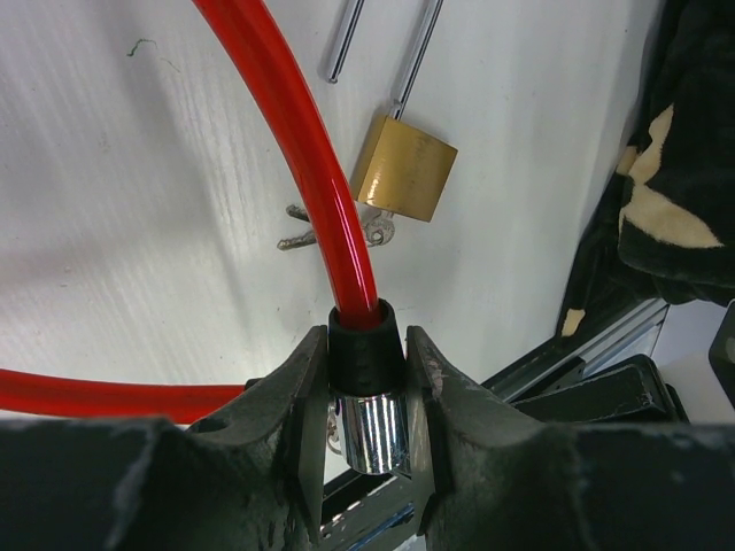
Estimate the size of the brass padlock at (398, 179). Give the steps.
True size: about 4.3 cm
Edges: (387, 209), (417, 130)
Size in the image = sqrt((417 - 387)^2 + (209 - 130)^2) = 85 px
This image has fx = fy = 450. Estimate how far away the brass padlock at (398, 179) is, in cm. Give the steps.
Distance from the camera = focal length * true size / size in the image = 450 * 4.3 / 85 = 22.8 cm
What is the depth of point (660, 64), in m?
0.35
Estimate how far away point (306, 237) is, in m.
0.23
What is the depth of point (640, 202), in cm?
35.7
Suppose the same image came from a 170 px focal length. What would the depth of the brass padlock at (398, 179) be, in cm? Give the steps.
Distance from the camera = focal length * true size / size in the image = 170 * 4.3 / 85 = 8.6 cm
